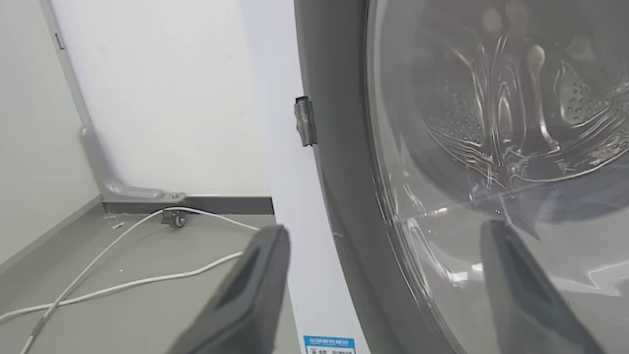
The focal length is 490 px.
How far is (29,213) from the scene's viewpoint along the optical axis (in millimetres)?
1182

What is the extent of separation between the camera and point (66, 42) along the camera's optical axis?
125.6 centimetres

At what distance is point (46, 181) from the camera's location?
1.226 meters

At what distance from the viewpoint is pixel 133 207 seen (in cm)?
137.6

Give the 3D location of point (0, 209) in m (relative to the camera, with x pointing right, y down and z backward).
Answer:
(-0.642, 0.070, -1.113)

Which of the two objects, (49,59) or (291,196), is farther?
(49,59)

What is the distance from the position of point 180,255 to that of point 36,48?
55.8cm

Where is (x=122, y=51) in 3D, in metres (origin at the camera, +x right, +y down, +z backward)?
(-0.435, -0.287, -1.224)

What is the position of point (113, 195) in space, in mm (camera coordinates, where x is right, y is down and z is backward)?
(-512, 52, -1364)

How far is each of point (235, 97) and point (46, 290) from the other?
0.584 metres

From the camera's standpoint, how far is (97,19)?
1.208 metres

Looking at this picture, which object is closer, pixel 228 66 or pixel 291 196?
pixel 291 196

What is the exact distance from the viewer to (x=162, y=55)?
1199 millimetres

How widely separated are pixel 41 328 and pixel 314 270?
69.8 cm

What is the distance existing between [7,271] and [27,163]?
23.8cm

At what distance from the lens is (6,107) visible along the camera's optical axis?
1.129m

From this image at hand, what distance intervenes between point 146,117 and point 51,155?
222 millimetres

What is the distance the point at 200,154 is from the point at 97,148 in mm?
269

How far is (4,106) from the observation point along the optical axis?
1125mm

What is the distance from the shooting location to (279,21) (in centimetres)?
46.7
